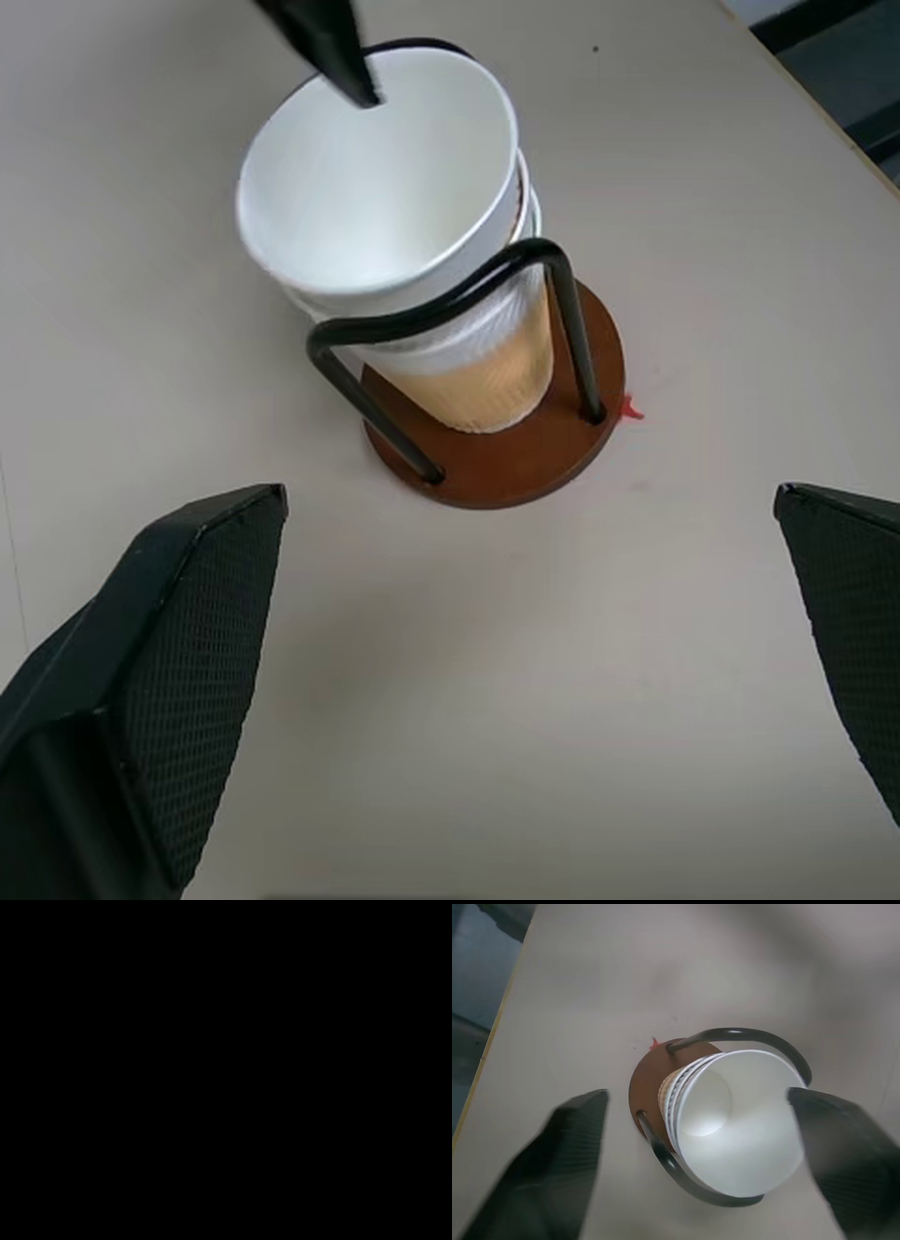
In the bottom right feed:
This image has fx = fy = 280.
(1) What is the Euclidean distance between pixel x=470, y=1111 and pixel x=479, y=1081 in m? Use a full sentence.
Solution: The distance of pixel x=470, y=1111 from pixel x=479, y=1081 is about 0.026 m.
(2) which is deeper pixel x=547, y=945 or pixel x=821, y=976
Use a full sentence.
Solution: Comparing pixel x=821, y=976 and pixel x=547, y=945, the more distant object is pixel x=821, y=976.
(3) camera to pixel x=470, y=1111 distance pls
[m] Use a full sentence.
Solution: The distance between the camera and pixel x=470, y=1111 comes out to 0.230 m.
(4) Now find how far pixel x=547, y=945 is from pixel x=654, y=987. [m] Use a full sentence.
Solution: The straight-line distance between pixel x=654, y=987 and pixel x=547, y=945 is 0.097 m.
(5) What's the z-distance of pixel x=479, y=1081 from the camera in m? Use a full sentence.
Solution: The distance from the camera to pixel x=479, y=1081 is 0.231 m.
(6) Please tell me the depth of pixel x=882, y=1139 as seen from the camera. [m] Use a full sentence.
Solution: The distance from the camera to pixel x=882, y=1139 is 0.064 m.
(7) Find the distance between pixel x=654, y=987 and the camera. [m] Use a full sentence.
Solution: Relative to the camera, pixel x=654, y=987 sits at a depth of 0.253 m.
